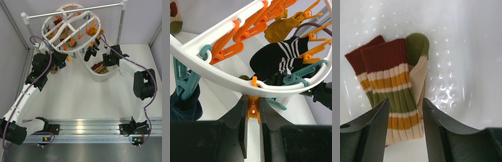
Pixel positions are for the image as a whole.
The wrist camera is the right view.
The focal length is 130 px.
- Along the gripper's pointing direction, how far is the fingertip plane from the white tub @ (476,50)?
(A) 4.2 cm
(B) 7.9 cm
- B
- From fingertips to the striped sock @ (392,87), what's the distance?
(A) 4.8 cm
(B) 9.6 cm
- A
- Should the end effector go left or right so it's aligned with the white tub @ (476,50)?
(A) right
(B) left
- A
